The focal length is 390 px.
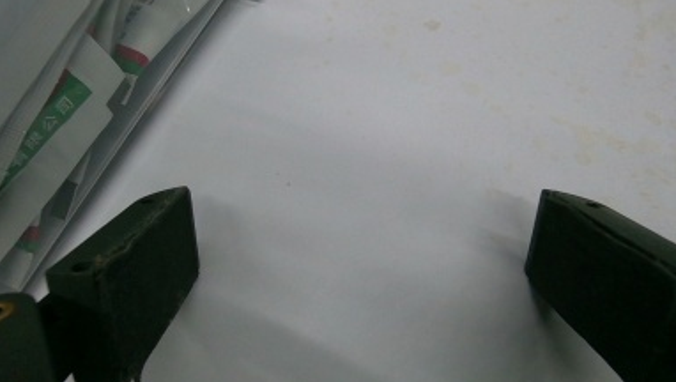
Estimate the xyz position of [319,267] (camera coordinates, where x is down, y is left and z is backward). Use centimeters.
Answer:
(2.0, 0.5, -10.1)

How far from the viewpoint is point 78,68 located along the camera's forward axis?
87 mm

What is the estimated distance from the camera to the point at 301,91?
126mm

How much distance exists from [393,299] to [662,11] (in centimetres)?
15.3

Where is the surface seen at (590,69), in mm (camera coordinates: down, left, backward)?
(-42, -87, -134)

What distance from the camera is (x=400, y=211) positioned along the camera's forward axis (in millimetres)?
109

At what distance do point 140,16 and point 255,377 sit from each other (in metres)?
0.105

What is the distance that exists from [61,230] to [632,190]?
6.22 inches

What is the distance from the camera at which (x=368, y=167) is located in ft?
0.376

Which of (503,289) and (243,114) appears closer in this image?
(503,289)

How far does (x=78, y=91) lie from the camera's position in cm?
8.8

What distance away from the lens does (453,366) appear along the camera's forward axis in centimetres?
9.2

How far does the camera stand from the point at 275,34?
5.41 inches

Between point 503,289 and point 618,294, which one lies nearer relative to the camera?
point 618,294

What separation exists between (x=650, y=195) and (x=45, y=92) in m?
0.158

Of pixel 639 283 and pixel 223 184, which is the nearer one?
pixel 639 283

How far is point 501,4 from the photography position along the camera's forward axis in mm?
148
